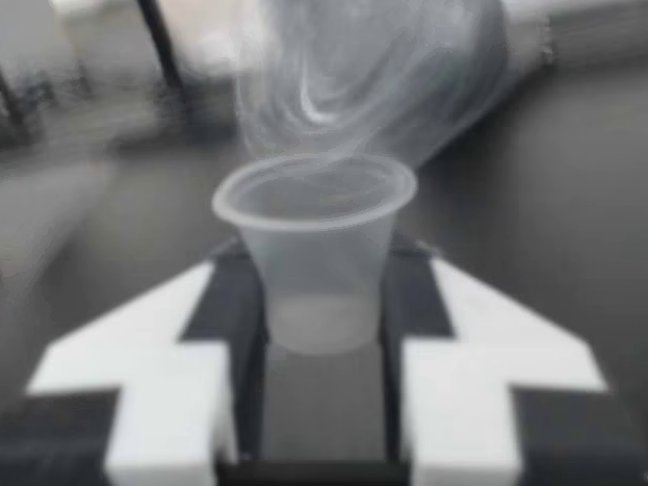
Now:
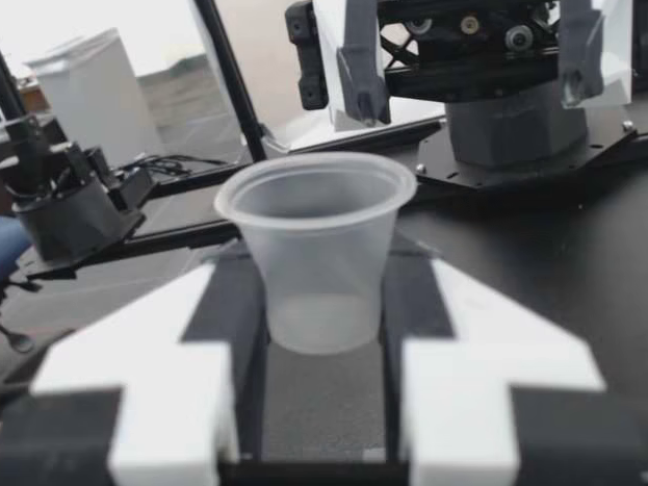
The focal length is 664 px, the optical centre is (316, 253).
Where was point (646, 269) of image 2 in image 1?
[555, 165]
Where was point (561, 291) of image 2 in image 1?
[469, 188]
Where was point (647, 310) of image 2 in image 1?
[553, 205]
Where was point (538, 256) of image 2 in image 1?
[449, 154]
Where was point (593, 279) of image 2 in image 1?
[502, 175]
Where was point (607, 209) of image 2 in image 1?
[522, 109]
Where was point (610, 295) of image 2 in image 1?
[517, 190]
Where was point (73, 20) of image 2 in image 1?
out of view
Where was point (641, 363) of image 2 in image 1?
[543, 255]
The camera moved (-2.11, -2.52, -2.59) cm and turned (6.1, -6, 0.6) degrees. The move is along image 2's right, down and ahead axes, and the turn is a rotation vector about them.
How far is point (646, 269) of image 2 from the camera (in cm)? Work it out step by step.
Same point in image 1: (555, 165)
Lens distortion: small
With the camera's turn undone = (555, 165) rotated by (-6.1, 6, -0.6) degrees = (634, 231)
Disparity in y = 231 − 269 = -38 px
Pixels from centre = 231 − 253 = -22 px
Depth = (focal length × move down − pixels from centre × move ahead) ÷ disparity = (664 × (-2.52) − (-22) × (-2.59)) ÷ (-38) = (-1673.28 − 56.98) ÷ (-38) = -1730.26 ÷ (-38) = 45.5 cm
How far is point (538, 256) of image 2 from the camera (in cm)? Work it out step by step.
Same point in image 1: (449, 154)
Lens distortion: small
With the camera's turn undone = (449, 154) rotated by (-6.1, 6, -0.6) degrees = (521, 222)
Disparity in y = 222 − 256 = -34 px
Pixels from centre = 222 − 253 = -31 px
Depth = (focal length × move down − pixels from centre × move ahead) ÷ disparity = (664 × (-2.52) − (-31) × (-2.59)) ÷ (-34) = (-1673.28 − 80.29) ÷ (-34) = -1753.57 ÷ (-34) = 51.6 cm
